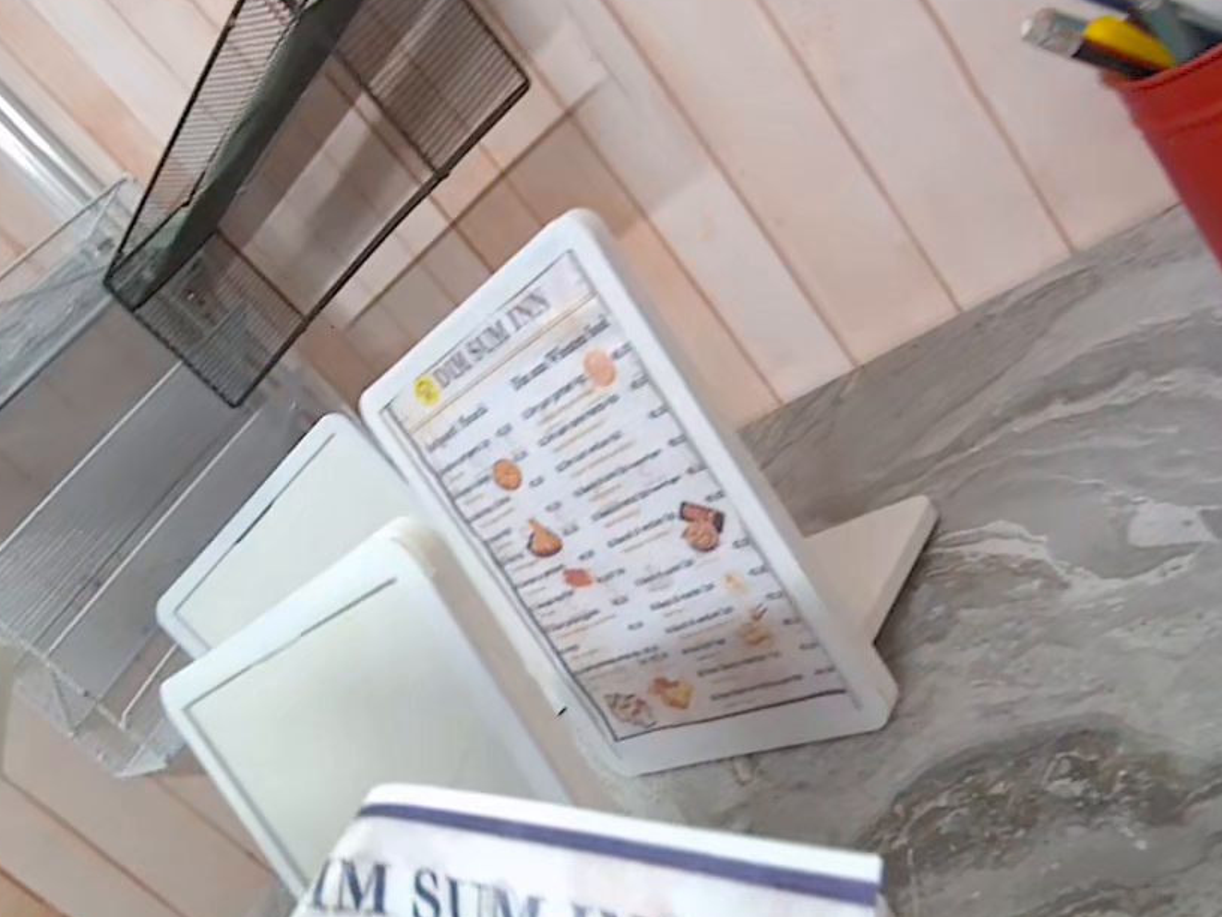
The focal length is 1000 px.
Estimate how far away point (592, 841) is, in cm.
14.8
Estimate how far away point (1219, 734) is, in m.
0.294
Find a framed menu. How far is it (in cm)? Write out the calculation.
Position in the image: (625, 525)
Edges: (463, 303), (856, 733)
Apparent span = sqrt((856 - 463)**2 + (733 - 303)**2) = 583 px
Real span ~ 22.7 cm
Depth = focal length * real span / apparent span = 1000 * 22.7 / 583 = 38.9 cm
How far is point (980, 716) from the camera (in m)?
0.370
